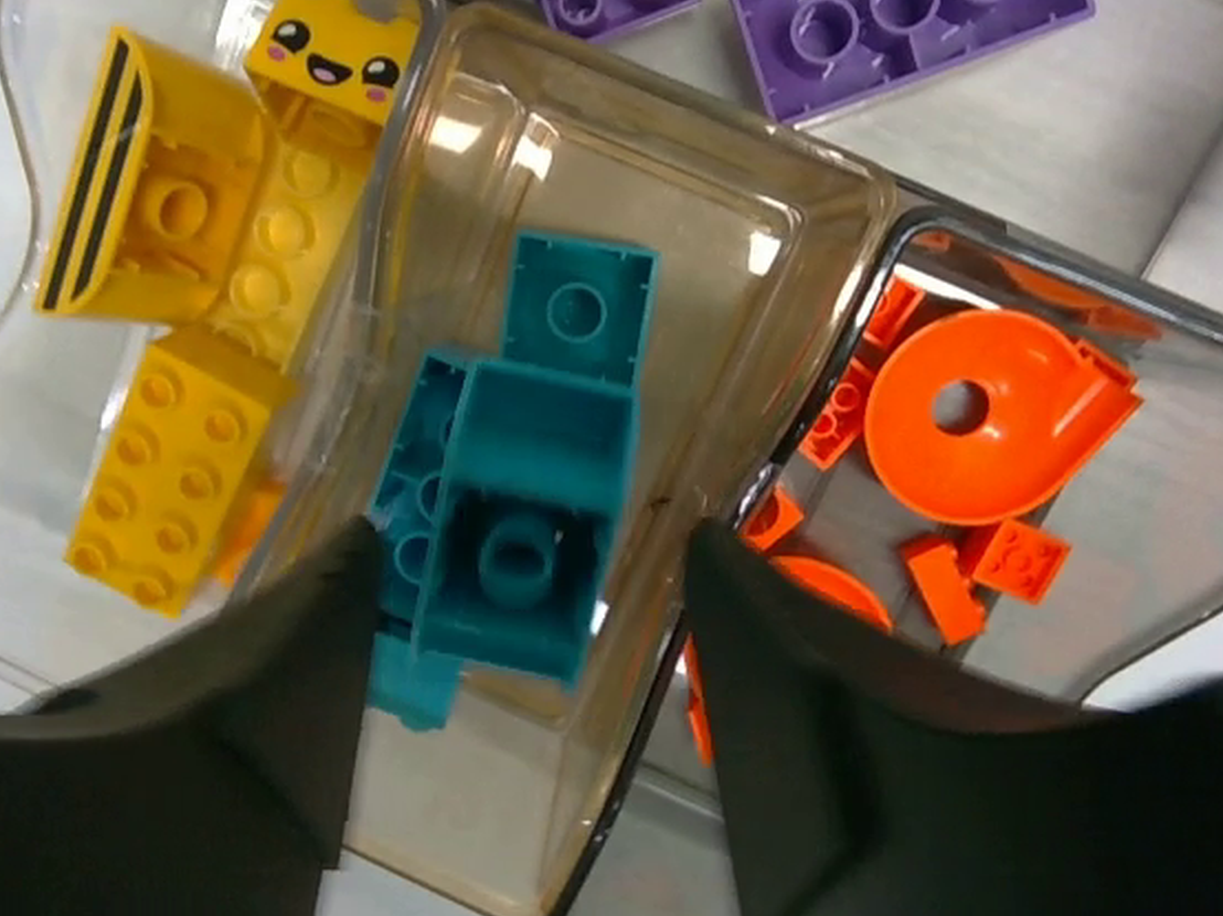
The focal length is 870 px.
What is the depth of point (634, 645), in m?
0.212
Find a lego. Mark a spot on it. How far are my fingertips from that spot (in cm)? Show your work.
Where the fingertips would meet: at (533, 540), depth ≈ 14.9 cm
Lego: at (204, 402), depth ≈ 19.4 cm
Ahead = object depth − fingertip depth = 19.4 − 14.9 = 4.5 cm
Right of the fingertips ≈ -7.4 cm
Down from the fingertips ≈ -2.3 cm
Total distance = √(ahead² + right² + down²) = √(4.5² + (-7.4)² + (-2.3)²) = 9.0 cm
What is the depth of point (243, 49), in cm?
21.4
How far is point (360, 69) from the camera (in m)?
0.165
